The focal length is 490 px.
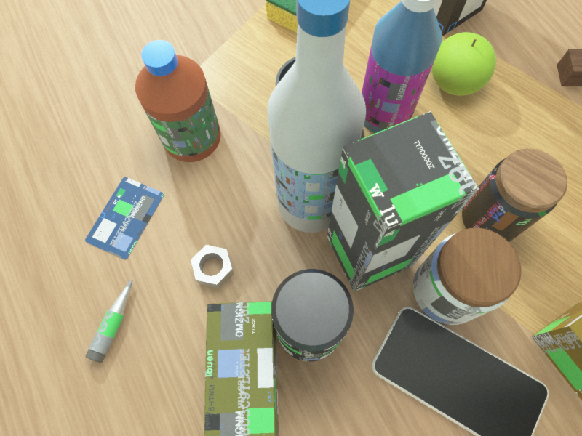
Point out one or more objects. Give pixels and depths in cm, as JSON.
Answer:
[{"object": "nut", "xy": [206, 256], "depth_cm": 51.8}, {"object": "jar", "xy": [516, 193], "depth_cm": 43.2}, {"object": "bottle", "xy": [177, 102], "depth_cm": 47.1}, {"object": "marker", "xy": [108, 327], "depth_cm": 49.0}]

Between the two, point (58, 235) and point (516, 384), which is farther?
point (58, 235)

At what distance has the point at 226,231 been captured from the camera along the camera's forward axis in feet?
1.777

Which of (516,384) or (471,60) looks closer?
(516,384)

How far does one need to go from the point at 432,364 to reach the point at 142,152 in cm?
39.6

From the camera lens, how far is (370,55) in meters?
0.489

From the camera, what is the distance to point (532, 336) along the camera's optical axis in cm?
49.3

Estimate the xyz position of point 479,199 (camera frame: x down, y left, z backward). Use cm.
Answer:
(-1.8, -18.6, -48.6)

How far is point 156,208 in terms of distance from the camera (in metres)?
0.553

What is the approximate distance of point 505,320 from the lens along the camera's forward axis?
19.83 inches

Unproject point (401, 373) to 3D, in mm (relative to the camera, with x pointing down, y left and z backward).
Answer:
(152, -108, -479)

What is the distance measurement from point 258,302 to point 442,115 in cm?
32.6

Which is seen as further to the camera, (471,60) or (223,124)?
(223,124)

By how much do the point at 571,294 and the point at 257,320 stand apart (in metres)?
0.332

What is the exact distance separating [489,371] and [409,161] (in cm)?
26.1

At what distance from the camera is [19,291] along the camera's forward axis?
52.2 cm

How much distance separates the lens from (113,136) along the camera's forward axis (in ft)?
1.921

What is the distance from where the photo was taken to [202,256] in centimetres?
51.1
